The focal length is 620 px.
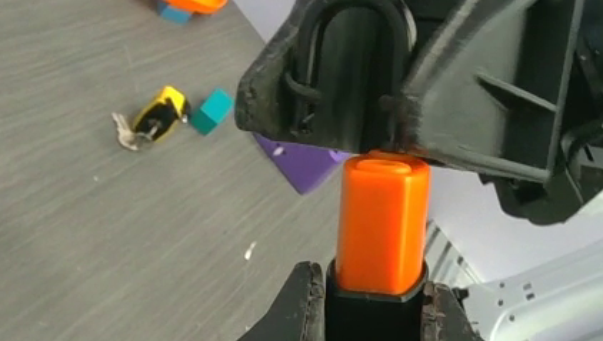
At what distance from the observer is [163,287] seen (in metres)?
0.56

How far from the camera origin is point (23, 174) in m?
0.53

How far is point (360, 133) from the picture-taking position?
0.17 m

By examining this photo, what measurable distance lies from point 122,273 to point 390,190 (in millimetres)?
455

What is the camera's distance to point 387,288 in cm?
12.7

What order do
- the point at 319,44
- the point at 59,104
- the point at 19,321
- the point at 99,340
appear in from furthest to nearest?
the point at 59,104 → the point at 99,340 → the point at 19,321 → the point at 319,44

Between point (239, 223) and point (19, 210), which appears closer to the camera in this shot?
point (19, 210)

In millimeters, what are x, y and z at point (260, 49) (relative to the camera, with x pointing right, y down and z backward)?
(-51, -163, -867)

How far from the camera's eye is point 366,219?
12.9 centimetres

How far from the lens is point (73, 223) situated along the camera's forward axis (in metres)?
0.54

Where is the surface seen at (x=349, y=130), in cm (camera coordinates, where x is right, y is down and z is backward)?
(1.4, -1.1, -17.1)

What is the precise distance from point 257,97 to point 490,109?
72 mm

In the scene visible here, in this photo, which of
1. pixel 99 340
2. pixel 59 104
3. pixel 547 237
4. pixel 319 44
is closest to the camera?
pixel 319 44

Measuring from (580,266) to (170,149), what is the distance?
0.42 meters

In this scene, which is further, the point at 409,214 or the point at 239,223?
the point at 239,223

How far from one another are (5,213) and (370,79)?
0.42 m

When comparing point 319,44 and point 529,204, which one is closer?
point 319,44

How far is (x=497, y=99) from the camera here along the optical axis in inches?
7.05

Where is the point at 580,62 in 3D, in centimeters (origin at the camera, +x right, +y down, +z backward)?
(12.4, -4.9, -26.2)

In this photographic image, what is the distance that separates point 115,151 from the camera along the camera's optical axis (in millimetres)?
606

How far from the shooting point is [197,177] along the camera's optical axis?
65.9cm

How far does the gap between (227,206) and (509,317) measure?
309 mm

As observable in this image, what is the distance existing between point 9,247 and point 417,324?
1.504ft
